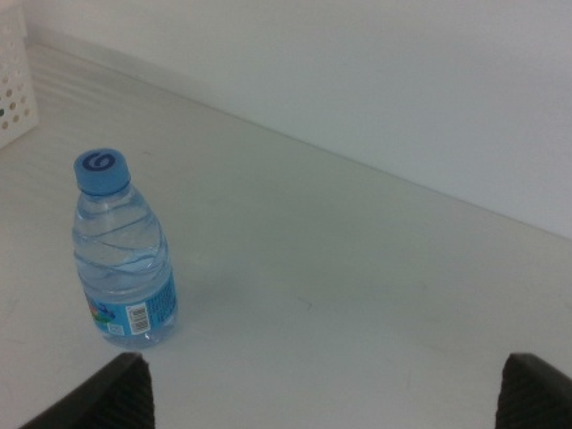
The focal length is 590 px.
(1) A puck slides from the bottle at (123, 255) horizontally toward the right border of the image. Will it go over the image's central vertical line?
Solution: Yes
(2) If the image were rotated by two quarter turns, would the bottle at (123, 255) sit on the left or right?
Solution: Right
